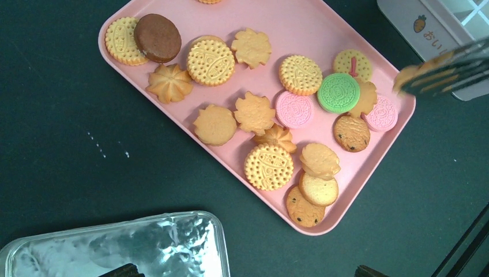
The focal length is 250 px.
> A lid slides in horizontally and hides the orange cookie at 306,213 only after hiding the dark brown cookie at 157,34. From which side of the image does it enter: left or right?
Left.
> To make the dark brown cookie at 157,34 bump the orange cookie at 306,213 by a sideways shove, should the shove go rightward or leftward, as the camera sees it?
Rightward.
